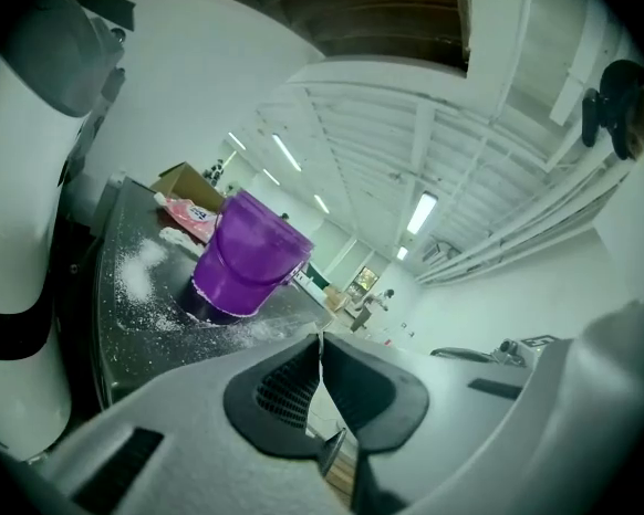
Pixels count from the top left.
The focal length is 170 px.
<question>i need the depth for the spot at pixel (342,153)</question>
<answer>270 cm</answer>
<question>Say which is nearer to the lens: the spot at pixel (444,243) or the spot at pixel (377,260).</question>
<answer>The spot at pixel (444,243)</answer>
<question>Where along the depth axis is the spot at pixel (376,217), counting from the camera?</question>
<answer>421 cm</answer>
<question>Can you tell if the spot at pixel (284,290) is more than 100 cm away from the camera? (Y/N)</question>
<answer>N</answer>
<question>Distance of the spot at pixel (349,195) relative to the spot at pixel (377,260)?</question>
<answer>213 cm</answer>
